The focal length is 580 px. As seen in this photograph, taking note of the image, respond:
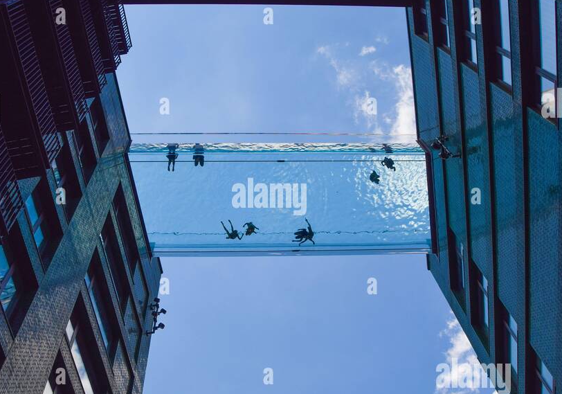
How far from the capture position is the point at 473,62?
14.7m

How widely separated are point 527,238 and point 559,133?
2629 mm

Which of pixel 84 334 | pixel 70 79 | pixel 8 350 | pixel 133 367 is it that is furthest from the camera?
pixel 133 367

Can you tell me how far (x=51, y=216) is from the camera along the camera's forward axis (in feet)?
42.8

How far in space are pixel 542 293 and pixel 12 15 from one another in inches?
424

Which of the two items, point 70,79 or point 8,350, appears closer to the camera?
point 8,350

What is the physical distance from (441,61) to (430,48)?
37.7 inches

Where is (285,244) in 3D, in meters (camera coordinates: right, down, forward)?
(0.14, 1.55, 18.75)

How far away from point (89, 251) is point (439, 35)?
37.8ft

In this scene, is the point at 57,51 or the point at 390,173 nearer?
the point at 57,51

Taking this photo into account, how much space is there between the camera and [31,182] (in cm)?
1192

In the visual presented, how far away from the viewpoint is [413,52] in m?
20.0

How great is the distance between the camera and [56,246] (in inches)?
505

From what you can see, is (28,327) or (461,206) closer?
(28,327)

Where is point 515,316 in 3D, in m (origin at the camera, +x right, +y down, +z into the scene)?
(5.21, 2.67, 12.92)

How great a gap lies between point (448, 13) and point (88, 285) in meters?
11.9

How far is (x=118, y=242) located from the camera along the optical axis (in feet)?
59.0

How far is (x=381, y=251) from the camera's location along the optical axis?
18.8m

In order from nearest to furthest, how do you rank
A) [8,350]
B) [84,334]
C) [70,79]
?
1. [8,350]
2. [70,79]
3. [84,334]

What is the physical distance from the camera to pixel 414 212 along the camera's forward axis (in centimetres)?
1920

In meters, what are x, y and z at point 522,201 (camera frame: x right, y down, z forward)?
(4.90, 0.10, 11.99)

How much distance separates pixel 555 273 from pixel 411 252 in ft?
27.7

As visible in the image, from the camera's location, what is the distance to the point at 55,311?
40.7ft
